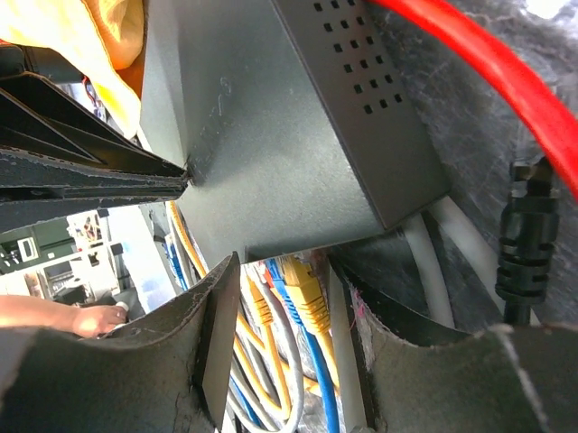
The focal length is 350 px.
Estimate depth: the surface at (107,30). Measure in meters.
0.229 meters
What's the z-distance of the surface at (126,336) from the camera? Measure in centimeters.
7.0 centimeters
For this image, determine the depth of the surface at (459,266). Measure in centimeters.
10.2 centimeters
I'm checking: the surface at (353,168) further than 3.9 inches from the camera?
No
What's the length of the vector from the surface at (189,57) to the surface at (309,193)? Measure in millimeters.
66 millimeters
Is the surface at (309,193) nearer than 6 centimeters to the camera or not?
No
